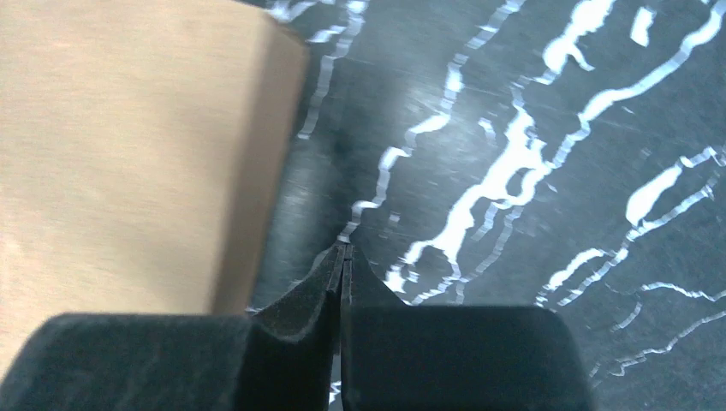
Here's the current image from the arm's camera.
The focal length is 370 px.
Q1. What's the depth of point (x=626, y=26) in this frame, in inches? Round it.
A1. About 5 inches.

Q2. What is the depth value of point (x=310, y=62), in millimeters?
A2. About 138 millimeters.

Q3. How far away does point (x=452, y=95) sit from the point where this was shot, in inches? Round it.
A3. About 5 inches.

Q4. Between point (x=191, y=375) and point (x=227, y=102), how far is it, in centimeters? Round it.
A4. About 9 centimeters.

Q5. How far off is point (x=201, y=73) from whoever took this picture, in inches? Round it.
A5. About 4 inches.

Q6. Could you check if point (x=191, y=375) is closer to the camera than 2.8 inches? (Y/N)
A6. Y.

